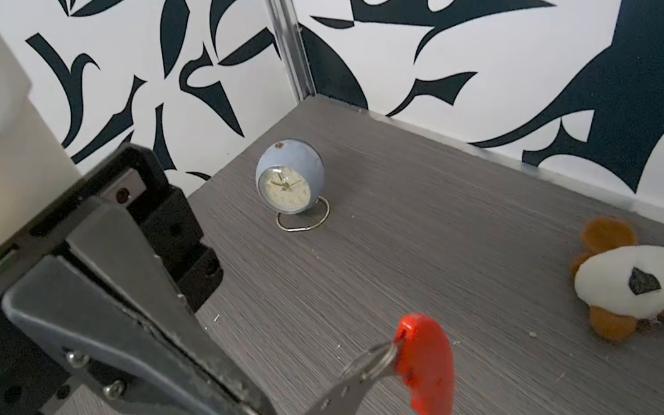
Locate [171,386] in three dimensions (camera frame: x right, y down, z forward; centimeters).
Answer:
(-4.3, 4.4, 10.2)

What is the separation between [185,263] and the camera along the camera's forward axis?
17.2 cm

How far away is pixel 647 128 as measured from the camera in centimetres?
47.4

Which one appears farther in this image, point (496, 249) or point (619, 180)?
point (619, 180)

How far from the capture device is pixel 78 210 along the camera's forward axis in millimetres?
128

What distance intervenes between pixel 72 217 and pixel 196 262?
0.057m

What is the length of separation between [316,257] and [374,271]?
0.251ft

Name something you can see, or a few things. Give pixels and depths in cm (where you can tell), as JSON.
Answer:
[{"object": "pale blue globe clock", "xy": [292, 180], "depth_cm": 53.4}, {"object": "orange-red strip", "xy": [427, 378]}]

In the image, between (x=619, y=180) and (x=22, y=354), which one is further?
(x=619, y=180)

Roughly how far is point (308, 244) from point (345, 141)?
199 millimetres

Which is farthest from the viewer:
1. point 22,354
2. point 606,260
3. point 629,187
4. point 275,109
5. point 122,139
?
point 275,109

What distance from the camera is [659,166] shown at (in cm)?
48.5

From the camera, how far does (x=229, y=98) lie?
76.7 centimetres

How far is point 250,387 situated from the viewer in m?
0.104

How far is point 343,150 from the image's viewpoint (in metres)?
0.669

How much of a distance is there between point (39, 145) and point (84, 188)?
2.4 centimetres

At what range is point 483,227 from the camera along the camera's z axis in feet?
1.666

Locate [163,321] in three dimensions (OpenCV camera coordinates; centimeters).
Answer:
(-4.8, 3.0, 11.1)
